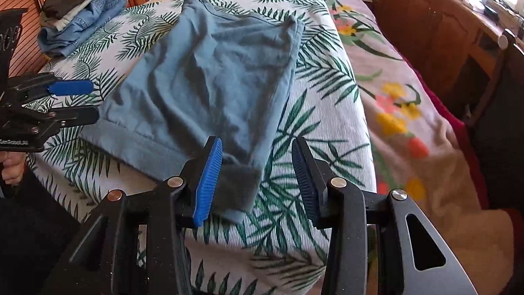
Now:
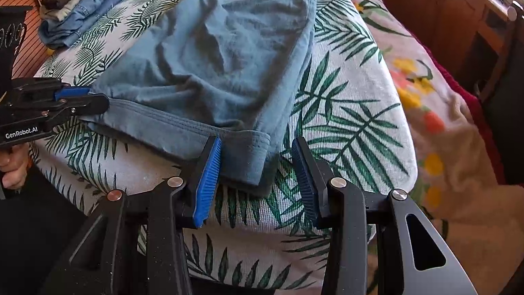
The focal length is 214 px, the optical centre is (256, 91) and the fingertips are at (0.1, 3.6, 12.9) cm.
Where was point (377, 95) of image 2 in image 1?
[346, 135]
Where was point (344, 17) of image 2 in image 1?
[327, 52]
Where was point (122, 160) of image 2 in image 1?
[115, 179]
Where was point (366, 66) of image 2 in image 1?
[340, 105]
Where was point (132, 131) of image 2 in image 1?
[126, 156]
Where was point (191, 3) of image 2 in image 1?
[182, 31]
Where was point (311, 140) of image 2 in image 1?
[280, 175]
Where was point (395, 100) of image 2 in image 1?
[364, 140]
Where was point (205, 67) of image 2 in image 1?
[193, 100]
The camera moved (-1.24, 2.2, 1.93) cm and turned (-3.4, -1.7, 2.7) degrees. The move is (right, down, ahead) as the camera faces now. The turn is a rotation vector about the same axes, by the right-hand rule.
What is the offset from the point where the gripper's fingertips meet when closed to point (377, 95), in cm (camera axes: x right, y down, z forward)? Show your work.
Same point in image 1: (346, 135)
Lens distortion: too large to triangulate
Estimated depth ≈ 16.1 cm
Right of the camera ≈ 10.3 cm
Down from the camera ≈ 0.3 cm
Offset = (right, down, depth) - fingertips = (10.3, 0.3, 16.1) - (0.1, 3.6, 12.9) = (10.2, -3.3, 3.2) cm
Is that point where the fingertips would close? no
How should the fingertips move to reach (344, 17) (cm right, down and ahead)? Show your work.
Same point in image 1: (327, 52)
Lens distortion: too large to triangulate
Estimated depth ≈ 24.4 cm
Right of the camera ≈ 11.3 cm
Down from the camera ≈ -9.5 cm
Offset = (right, down, depth) - fingertips = (11.3, -9.5, 24.4) - (0.1, 3.6, 12.9) = (11.2, -13.1, 11.5) cm
Is that point where the fingertips would close? no
